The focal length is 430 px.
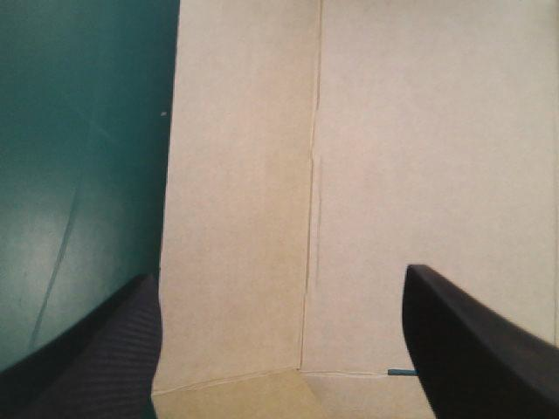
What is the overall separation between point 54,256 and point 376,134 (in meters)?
0.229

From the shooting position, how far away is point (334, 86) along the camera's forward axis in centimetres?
30.6

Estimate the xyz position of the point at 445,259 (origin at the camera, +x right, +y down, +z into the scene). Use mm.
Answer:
(119, 51, 307)

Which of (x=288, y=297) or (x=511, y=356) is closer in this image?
(x=511, y=356)

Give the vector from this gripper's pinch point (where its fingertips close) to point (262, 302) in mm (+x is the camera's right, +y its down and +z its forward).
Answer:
(-10, 44, 166)

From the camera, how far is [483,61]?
32.1cm

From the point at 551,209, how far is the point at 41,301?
355mm

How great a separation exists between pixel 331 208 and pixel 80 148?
6.72 inches

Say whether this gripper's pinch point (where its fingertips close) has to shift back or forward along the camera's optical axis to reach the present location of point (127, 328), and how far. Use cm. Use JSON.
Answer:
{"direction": "back", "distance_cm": 2.4}

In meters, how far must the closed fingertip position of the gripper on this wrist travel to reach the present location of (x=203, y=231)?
0.165

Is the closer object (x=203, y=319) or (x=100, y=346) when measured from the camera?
(x=100, y=346)

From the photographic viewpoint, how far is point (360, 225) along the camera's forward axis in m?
0.301

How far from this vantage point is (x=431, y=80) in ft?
1.033

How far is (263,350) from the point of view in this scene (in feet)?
0.932

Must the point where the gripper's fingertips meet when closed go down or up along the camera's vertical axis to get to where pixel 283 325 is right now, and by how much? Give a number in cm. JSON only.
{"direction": "down", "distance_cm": 6.0}

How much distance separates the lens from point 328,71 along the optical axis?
306 millimetres

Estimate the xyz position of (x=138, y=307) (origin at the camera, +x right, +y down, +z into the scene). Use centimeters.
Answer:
(-3.2, 2.8, 10.2)

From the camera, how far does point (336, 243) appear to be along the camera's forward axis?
0.977 feet

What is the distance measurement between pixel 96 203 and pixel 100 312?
0.666 feet

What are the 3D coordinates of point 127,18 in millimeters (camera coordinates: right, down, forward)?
(-99, -114, 293)

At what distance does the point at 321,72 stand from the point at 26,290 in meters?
0.240

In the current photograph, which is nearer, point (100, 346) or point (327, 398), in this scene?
point (100, 346)

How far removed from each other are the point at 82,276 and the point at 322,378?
17.0 cm

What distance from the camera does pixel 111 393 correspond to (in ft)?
0.290

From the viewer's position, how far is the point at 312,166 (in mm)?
299
